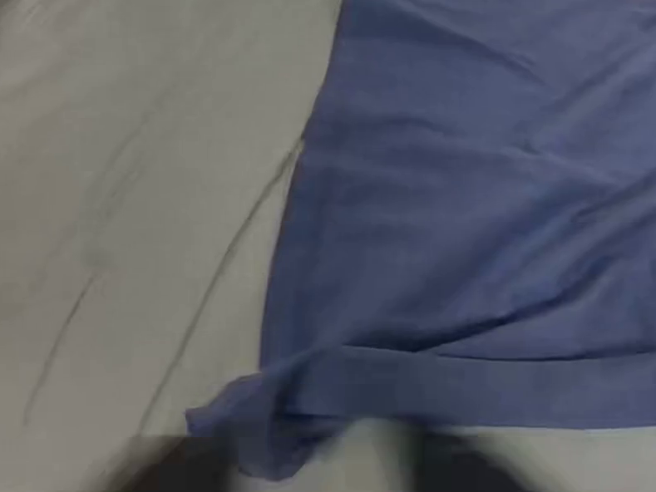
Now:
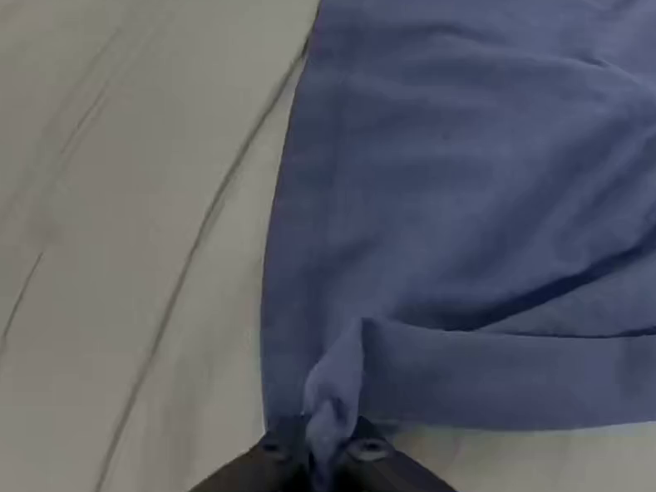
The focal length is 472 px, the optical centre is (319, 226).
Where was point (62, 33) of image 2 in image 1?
[107, 100]
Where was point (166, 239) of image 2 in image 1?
[192, 276]
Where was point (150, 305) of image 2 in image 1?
[177, 323]
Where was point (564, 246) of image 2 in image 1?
[493, 296]
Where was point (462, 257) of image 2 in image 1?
[412, 301]
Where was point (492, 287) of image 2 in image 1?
[433, 324]
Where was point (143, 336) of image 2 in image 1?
[171, 345]
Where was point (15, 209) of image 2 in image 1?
[69, 243]
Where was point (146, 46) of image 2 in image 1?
[178, 121]
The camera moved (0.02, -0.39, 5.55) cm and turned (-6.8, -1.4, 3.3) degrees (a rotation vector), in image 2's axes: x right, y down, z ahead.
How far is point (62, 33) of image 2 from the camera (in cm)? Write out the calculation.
Same point in image 1: (107, 100)
Lens distortion: too large to triangulate
Estimated depth: about 20.4 cm
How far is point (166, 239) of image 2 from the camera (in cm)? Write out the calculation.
Same point in image 1: (192, 276)
Lens distortion: small
Corrected for the turn = (192, 276) rotated by (6.8, 1.4, -3.3) degrees = (206, 226)
Parallax in x = 206 - 166 = 40 px
Pixels from centre = 206 - 319 = -113 px
Depth = (focal length * move right - pixels from centre * move ahead) / parallax = (472 * 0.02 - (-113) * 5.55) / 40 = (9.44 - (-627.15)) / 40 = 636.59 / 40 = 15.9 cm
